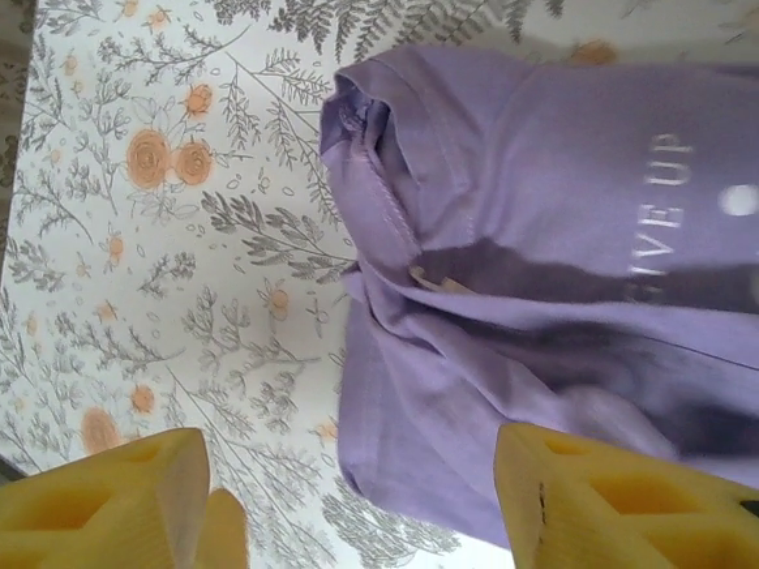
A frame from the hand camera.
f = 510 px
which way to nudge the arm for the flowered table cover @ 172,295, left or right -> Left, as far as I can tell.
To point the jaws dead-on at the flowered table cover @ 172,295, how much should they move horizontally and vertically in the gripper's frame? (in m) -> Move 0.112 metres left and 0.092 metres down.
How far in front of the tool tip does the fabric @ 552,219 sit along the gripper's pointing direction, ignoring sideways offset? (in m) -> I'd say 0.102 metres.
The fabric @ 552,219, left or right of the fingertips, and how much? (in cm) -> It's 7.4 centimetres right.
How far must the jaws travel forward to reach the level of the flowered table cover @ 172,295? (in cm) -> Close to 22.1 centimetres.
